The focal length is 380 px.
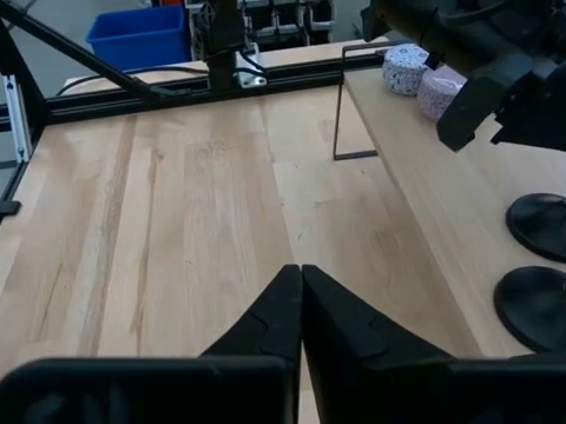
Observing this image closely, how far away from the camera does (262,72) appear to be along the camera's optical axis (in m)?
0.768

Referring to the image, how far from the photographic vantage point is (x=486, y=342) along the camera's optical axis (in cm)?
25.4

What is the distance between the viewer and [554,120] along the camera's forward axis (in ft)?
0.788

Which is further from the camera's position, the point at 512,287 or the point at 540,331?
the point at 512,287

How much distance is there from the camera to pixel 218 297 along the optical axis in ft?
1.478

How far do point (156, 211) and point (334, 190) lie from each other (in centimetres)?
26.4

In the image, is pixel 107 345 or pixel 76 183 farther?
pixel 76 183

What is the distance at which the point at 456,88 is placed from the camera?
1.287 ft

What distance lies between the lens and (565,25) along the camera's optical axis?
240 mm

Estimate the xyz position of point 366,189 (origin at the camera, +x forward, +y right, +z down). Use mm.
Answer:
(565, 120, -34)

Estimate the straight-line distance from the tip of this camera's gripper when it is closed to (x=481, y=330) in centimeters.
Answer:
20.6

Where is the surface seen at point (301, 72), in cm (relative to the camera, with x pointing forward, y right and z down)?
(78.2, 3.6, -28.5)

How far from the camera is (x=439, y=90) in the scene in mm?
396

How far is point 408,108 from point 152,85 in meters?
0.520

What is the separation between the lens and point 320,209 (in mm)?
543

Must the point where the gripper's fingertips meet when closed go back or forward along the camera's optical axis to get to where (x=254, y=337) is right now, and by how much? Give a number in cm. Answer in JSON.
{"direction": "back", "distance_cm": 4.5}

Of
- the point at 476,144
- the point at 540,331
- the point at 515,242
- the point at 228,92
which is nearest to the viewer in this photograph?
the point at 540,331

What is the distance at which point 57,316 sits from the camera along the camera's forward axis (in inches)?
17.24

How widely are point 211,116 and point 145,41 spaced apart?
1778mm

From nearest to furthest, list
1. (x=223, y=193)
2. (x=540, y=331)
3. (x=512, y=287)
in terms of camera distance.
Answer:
(x=540, y=331), (x=512, y=287), (x=223, y=193)

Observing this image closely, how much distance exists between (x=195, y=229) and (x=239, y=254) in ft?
0.265

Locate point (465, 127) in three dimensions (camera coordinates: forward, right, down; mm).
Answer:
(227, 105, -49)

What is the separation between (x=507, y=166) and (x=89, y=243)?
509 millimetres

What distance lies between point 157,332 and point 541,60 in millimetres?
415

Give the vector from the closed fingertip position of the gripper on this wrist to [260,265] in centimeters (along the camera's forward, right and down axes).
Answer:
(37.0, -3.4, 4.8)

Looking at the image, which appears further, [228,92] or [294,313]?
[228,92]

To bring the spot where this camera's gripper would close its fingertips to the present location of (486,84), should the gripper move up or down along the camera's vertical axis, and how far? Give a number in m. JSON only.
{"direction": "up", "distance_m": 0.087}
